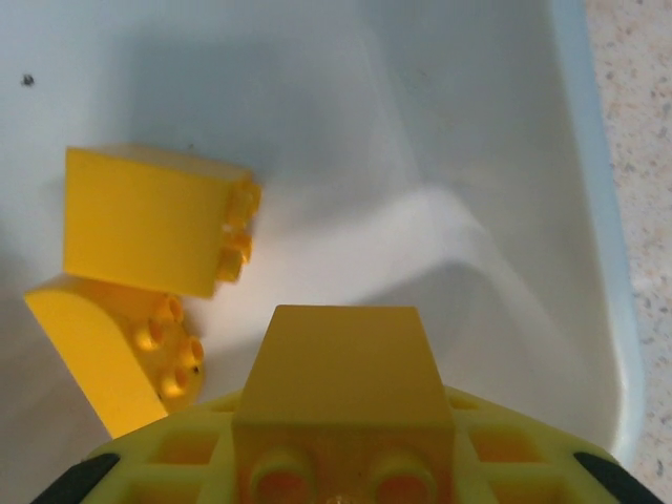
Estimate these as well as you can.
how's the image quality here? a bit soft and grainy, with uneven lighting
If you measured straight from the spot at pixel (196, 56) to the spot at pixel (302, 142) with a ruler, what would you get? 39 millimeters
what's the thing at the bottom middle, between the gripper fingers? it's a yellow toy building block with round studs on one side.
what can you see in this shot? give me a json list ["yellow toy block in the gripper", "yellow block with a slanted side", "yellow block with a curved side", "white container", "speckled surface", "yellow gripper fingers with black tips"]
